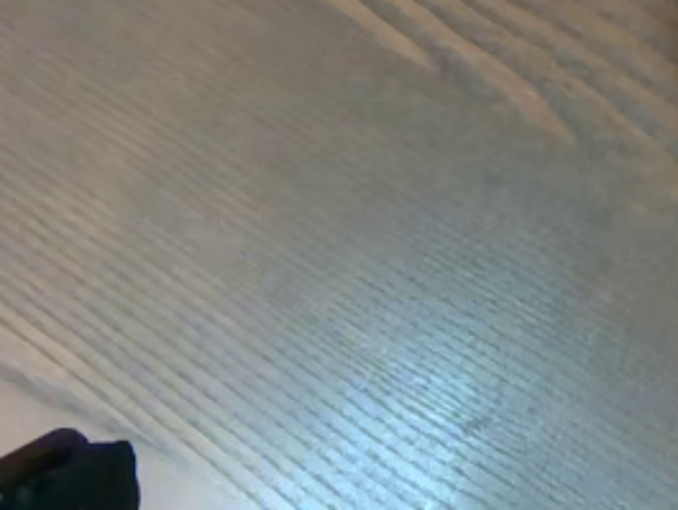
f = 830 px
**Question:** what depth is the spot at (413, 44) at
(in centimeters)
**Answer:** 31.1

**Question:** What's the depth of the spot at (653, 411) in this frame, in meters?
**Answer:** 0.288

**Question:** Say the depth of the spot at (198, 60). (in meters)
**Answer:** 0.342

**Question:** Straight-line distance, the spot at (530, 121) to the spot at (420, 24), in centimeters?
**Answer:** 5.6

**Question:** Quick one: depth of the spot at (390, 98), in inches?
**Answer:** 12.4

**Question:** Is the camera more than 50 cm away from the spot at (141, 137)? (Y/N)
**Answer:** N.

